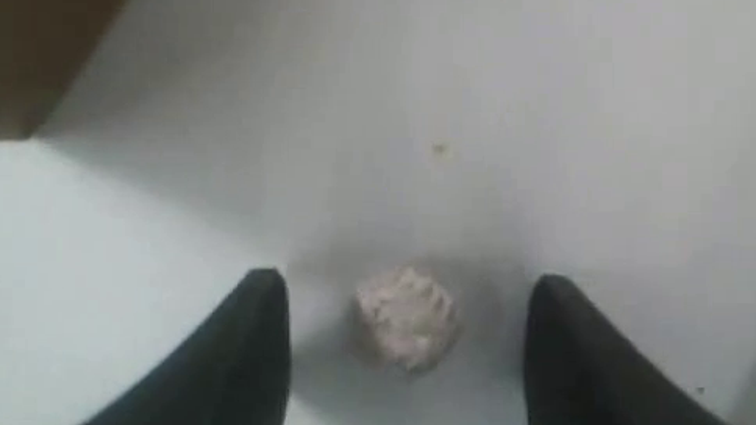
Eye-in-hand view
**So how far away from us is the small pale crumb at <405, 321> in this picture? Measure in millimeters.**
Its depth is about 122 millimeters.

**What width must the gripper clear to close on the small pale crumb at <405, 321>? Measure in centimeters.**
I'd put it at 1.7 centimeters.

